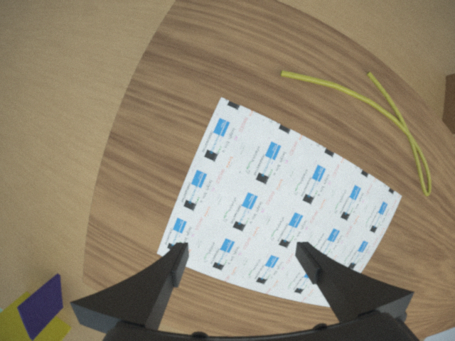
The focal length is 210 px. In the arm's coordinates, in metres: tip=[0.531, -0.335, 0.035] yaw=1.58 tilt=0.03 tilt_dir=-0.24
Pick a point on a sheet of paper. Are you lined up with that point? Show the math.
Sheet of paper: pixel (274, 206)
Spot straight below the gripper: (236, 200)
Error right in the image ≈ 0.044 m
Error up in the image ≈ -0.008 m
Image right, in the arm's axes = (cos(yaw), sin(yaw)) = (cos(1.58), sin(1.58)) = (-0.009, 1.000)
Image up, in the arm's axes = (-sin(yaw), cos(yaw)) = (-1.000, -0.009)
Move = error right * image right + error up * image up = 0.044 * (-0.009, 1.000) + (-0.008) * (-1.000, -0.009) = (0.008, 0.044) m
New position = tip + move = (0.531, -0.335) + (0.008, 0.044) = (0.539, -0.291) m
Length of the move = sqrt(0.008^2 + 0.044^2) = 0.045 m
Lined up (within 0.02 m)? 0.045 >= 0.02, so no
